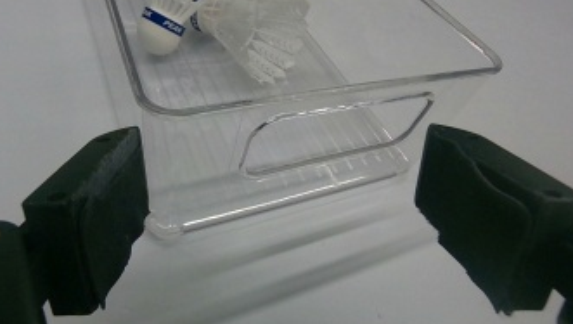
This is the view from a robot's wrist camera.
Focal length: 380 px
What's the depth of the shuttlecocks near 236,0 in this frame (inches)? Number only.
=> 8.3
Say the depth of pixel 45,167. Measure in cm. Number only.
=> 16.6
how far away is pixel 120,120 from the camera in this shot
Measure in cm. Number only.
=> 19.4
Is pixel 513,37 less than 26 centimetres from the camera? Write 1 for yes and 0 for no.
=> 0
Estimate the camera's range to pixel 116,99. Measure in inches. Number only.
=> 8.0
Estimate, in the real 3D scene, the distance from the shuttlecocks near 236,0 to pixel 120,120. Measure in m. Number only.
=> 0.093
